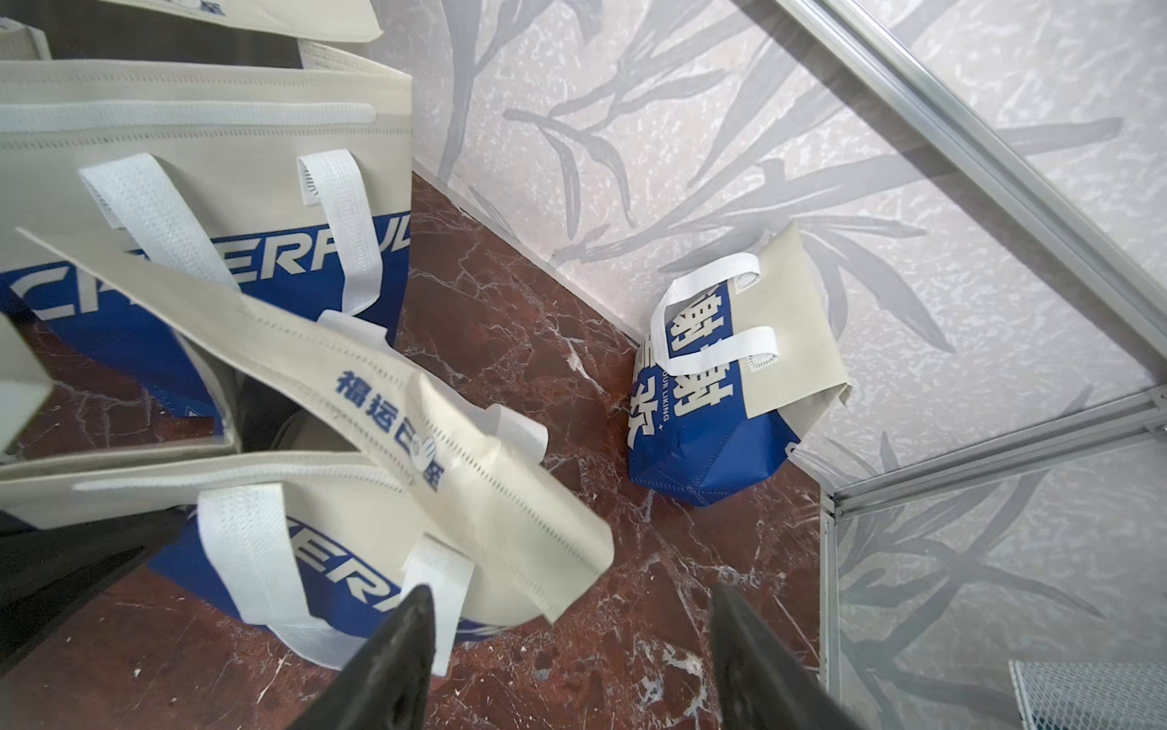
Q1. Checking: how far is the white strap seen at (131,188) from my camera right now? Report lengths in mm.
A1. Maybe 186 millimetres.

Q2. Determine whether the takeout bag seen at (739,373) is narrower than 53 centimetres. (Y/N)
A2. Y

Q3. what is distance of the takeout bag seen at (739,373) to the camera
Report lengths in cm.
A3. 38.0 centimetres from the camera.

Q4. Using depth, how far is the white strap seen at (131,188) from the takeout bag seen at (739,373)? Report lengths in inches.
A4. Somewhere around 16.3 inches.

